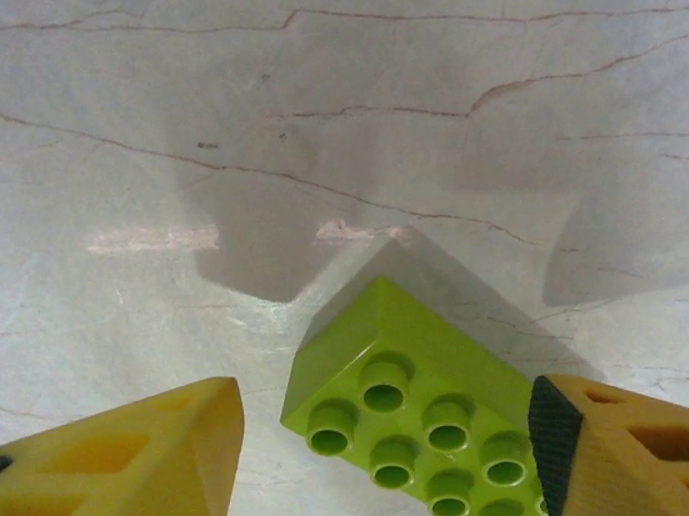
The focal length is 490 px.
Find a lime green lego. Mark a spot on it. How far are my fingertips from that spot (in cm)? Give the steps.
Where the fingertips would meet: at (387, 402), depth ≈ 9.3 cm
Lime green lego: at (394, 391), depth ≈ 9.3 cm
Ahead = object depth - fingertip depth = 9.3 - 9.3 = 0.0 cm
Right of the fingertips ≈ 0.1 cm
Down from the fingertips ≈ -0.2 cm
Total distance = √(ahead² + right² + down²) = √(0.0² + 0.1² + (-0.2)²) = 0.2 cm
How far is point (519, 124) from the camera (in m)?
0.088
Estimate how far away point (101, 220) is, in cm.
9.9
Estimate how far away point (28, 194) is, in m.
0.097
